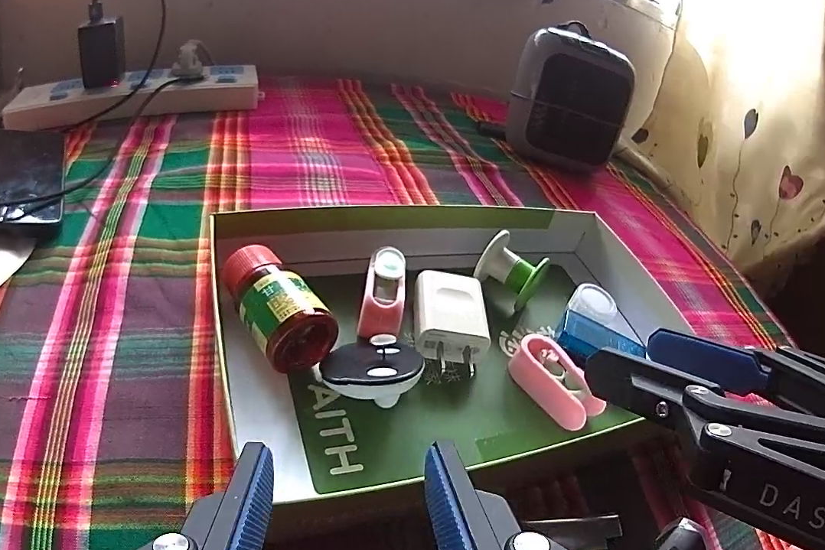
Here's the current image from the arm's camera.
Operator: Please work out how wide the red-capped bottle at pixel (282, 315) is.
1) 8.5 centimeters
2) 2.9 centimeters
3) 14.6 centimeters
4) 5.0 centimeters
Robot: 2
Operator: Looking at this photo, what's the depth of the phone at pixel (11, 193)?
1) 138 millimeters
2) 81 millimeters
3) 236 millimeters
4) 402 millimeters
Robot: 3
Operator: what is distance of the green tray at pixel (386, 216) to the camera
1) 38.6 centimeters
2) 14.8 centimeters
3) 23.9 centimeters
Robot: 3
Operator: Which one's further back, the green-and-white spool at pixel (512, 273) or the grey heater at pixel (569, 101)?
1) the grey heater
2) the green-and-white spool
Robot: 1
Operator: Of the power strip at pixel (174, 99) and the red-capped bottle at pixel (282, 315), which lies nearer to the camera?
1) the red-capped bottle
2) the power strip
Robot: 1
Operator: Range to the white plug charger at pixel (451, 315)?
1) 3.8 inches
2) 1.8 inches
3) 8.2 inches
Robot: 3
